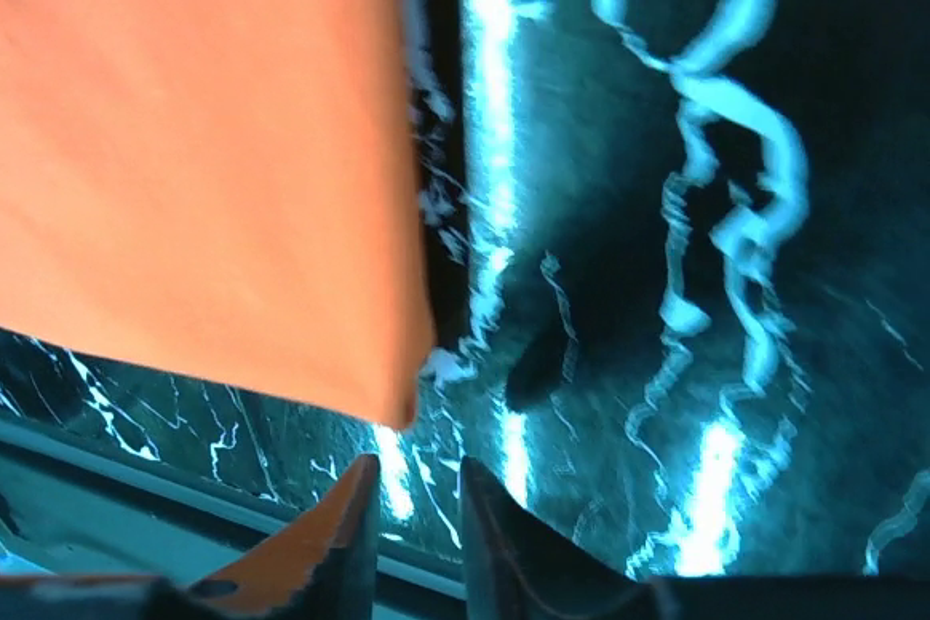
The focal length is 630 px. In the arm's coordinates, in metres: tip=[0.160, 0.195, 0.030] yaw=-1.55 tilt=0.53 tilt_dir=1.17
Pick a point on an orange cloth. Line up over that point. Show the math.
Orange cloth: at (168, 184)
Going straight down, the gripper lands at: (454, 421)
Error right in the picture ≈ -0.061 m
Error up in the picture ≈ 0.059 m
Picture right, in the arm's axes = (cos(yaw), sin(yaw)) = (cos(-1.55), sin(-1.55)) = (0.021, -1.000)
Picture up, in the arm's axes = (-sin(yaw), cos(yaw)) = (1.000, 0.021)
Move = error right × picture right + error up × picture up = -0.061 × (0.021, -1.000) + 0.059 × (1.000, 0.021) = (0.058, 0.062) m
Target = tip + move = (0.160, 0.195) + (0.058, 0.062) = (0.218, 0.257) m
Length of the move = √(0.058² + 0.062²) = 0.085 m
Already lined up (within 0.02 m)? 0.085 ≥ 0.02, so no
